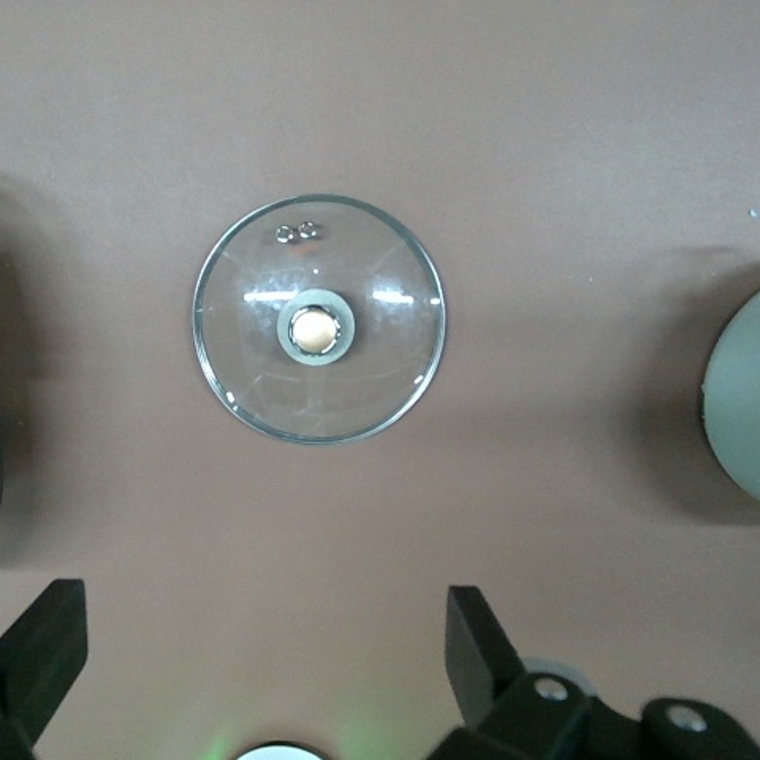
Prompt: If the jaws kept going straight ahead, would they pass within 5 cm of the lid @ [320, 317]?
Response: no

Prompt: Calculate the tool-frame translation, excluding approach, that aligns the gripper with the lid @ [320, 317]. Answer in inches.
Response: right 0.9 in; up 3.5 in

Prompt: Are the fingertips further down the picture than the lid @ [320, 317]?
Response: yes

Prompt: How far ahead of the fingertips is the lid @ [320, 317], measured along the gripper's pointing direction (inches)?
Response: approx. 14.8 in

